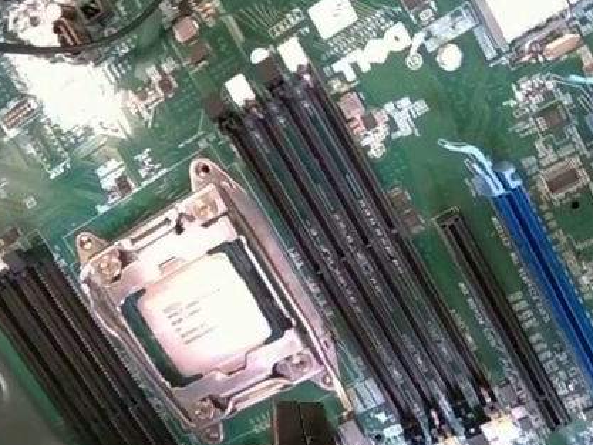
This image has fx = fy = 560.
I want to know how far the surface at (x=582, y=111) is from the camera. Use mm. Roughly 198 mm
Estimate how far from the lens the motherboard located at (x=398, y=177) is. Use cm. Roughly 20.6 cm
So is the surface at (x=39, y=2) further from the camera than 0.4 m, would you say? No
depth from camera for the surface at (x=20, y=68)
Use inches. Roughly 8.2 in
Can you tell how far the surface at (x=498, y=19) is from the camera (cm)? Roughly 18.4 cm
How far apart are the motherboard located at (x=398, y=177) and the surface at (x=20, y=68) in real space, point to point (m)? Roughly 0.147 m
